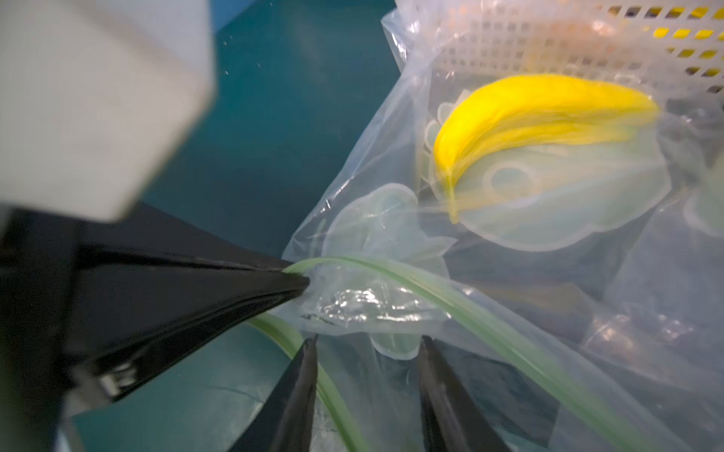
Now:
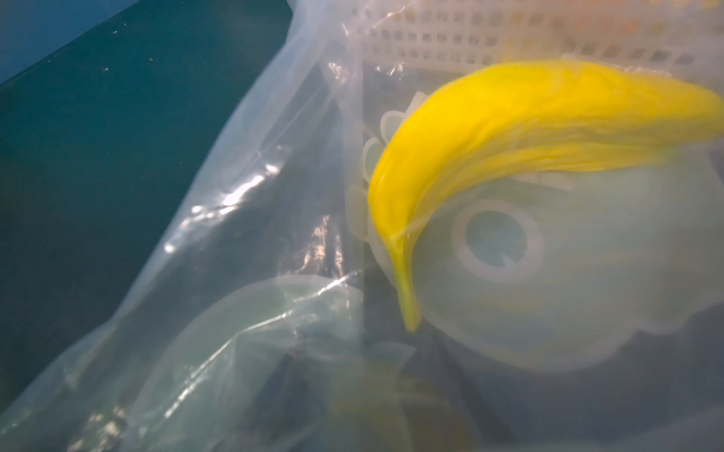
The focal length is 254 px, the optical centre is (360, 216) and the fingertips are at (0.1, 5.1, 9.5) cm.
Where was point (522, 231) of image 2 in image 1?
[529, 179]
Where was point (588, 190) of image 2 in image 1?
[577, 156]
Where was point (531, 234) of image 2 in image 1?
[534, 179]
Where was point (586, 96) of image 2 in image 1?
[560, 95]
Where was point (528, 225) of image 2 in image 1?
[533, 175]
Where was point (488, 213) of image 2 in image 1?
[508, 169]
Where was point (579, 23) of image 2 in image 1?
[578, 44]
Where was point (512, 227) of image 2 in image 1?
[522, 176]
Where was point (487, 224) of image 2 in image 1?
[506, 175]
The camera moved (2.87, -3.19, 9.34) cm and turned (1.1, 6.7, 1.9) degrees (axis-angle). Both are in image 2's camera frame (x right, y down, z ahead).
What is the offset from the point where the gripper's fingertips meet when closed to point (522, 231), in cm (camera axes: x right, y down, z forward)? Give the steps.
Match in image 1: (529, 179)
Lens distortion: small, but non-square pixels can throw off triangulation
Depth ≈ 12.6 cm
Right of the camera = (x - centre x) * depth / focal length = (522 - 360) * 12.6 / 254 = 8.0 cm
Down from the camera = (y - centre y) * depth / focal length = (231 - 216) * 12.6 / 254 = 0.7 cm
From the fingertips = (right, down, depth) - fingertips = (8.0, 0.7, 12.6) - (0.1, 5.1, 9.5) = (7.9, -4.4, 3.1) cm
Between the fingers? no
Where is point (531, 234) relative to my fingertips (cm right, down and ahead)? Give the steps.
Match in image 1: (534, 179)
Lens distortion: small, but non-square pixels can throw off triangulation
Depth ≈ 12.5 cm
Right of the camera = (x - centre x) * depth / focal length = (531 - 360) * 12.5 / 254 = 8.4 cm
Down from the camera = (y - centre y) * depth / focal length = (234 - 216) * 12.5 / 254 = 0.9 cm
From the fingertips = (right, down, depth) - fingertips = (8.4, 0.9, 12.5) - (0.1, 5.1, 9.5) = (8.3, -4.2, 3.0) cm
Between the fingers? no
